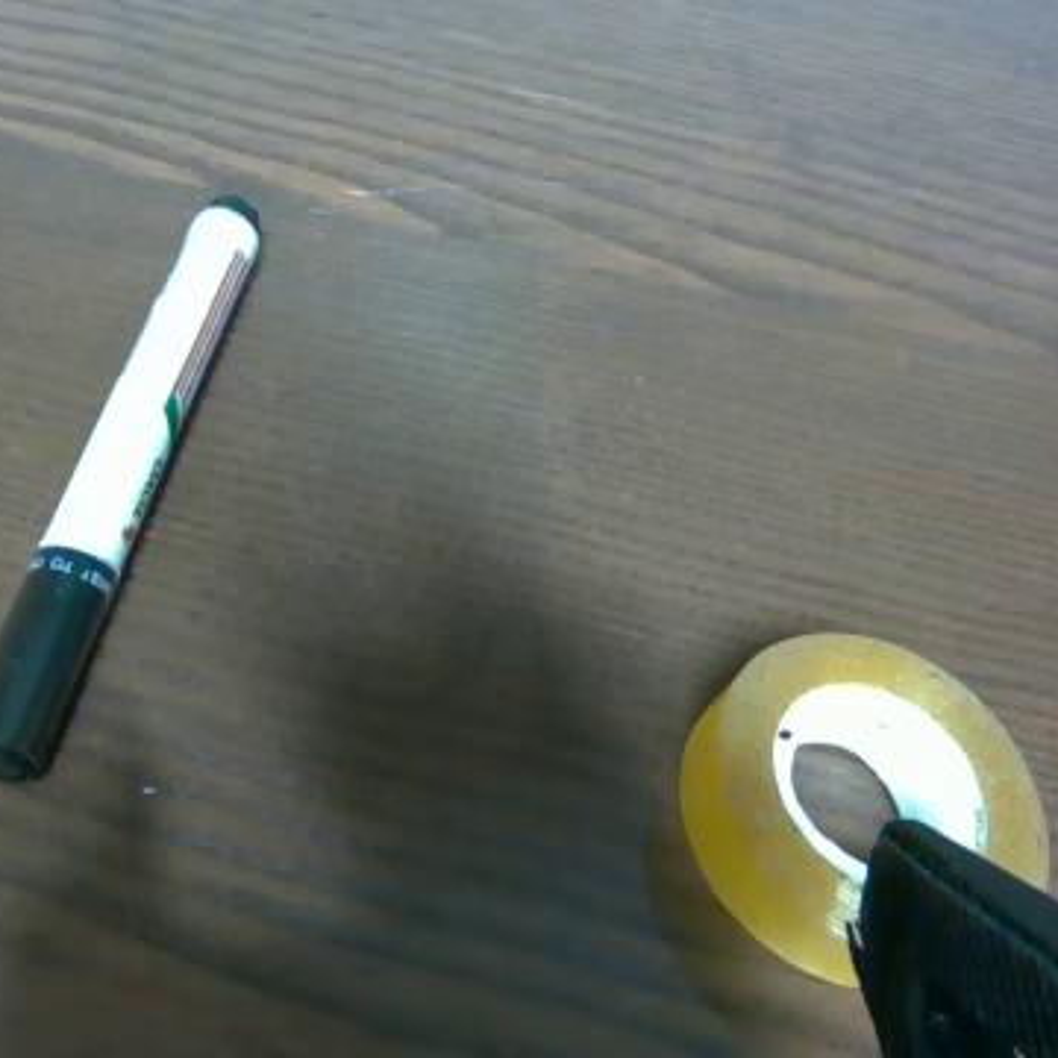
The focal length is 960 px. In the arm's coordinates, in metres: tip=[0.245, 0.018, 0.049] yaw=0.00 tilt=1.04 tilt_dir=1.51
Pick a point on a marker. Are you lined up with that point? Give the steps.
Marker: at (27, 689)
Spot straight below the gripper: (359, 973)
Offset right in the picture ≈ -0.057 m
Offset up in the picture ≈ 0.042 m
Picture right, in the arm's axes = (cos(yaw), sin(yaw)) = (cos(0.00), sin(0.00)) = (1.000, 0.000)
Picture up, in the arm's axes = (-sin(yaw), cos(yaw)) = (0.000, 1.000)
Move = offset right × picture right + offset up × picture up = -0.057 × (1.000, 0.000) + 0.042 × (0.000, 1.000) = (-0.057, 0.042) m
Target = tip + move = (0.245, 0.018) + (-0.057, 0.042) = (0.188, 0.060) m
Length of the move = √((-0.057)² + 0.042²) = 0.071 m
Lined up (within 0.02 m)? 0.071 ≥ 0.02, so no
